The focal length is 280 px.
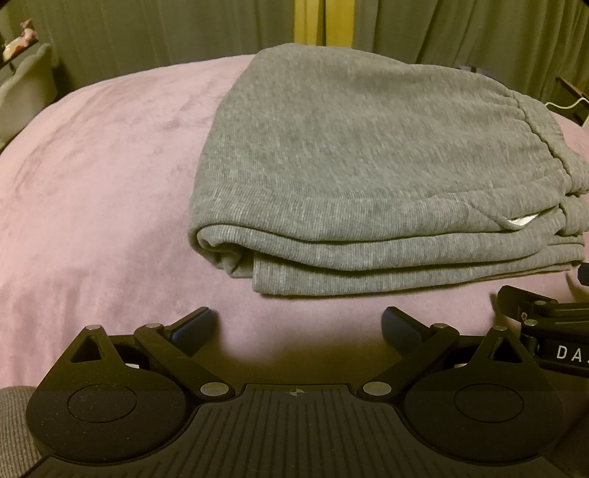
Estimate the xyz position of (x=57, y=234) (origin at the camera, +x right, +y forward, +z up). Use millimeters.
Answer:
(-225, 192, 11)

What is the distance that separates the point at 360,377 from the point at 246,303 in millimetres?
78

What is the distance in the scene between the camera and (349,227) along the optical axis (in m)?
0.138

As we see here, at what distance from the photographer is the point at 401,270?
0.153 m

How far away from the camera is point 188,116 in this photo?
27.4 centimetres

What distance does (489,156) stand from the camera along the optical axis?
6.95 inches

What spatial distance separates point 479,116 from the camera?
192 mm

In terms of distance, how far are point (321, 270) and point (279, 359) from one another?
0.177 ft

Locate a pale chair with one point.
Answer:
[26, 96]

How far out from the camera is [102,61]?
0.923 m

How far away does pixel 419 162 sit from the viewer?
0.176 metres

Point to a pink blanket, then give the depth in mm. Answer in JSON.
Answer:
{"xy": [92, 184], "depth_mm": 224}

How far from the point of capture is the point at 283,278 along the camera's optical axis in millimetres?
151

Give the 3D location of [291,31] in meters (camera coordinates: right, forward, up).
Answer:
(-0.017, 0.872, 0.864)

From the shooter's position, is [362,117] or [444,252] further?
[362,117]

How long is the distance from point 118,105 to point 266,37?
87.1 cm

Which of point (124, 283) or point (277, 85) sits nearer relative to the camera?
point (124, 283)

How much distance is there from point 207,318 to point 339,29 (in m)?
1.176
